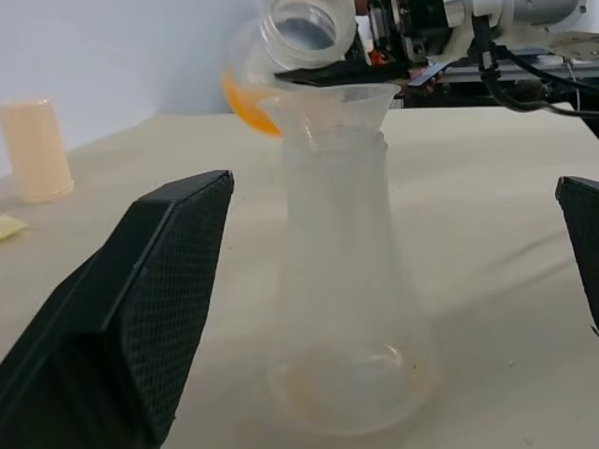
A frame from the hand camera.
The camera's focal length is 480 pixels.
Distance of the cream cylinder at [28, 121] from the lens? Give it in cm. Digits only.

48.7

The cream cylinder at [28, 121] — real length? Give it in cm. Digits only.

10.8

